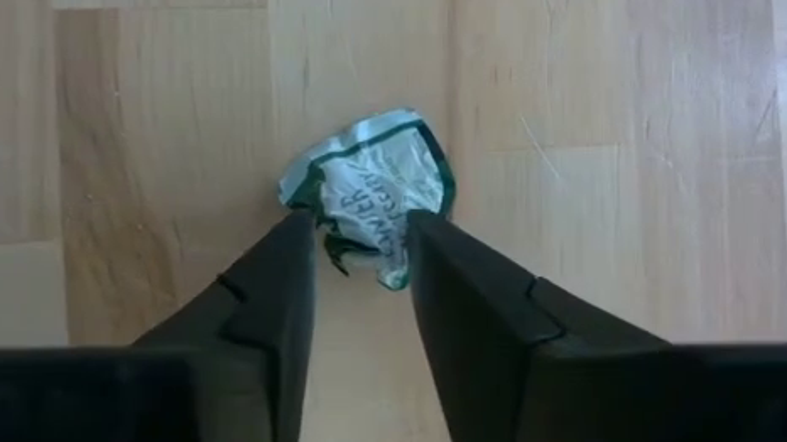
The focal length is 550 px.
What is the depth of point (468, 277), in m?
0.08
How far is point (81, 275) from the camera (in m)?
0.11
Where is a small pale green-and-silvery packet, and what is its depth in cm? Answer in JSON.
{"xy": [370, 174], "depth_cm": 11.1}
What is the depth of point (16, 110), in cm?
10.9
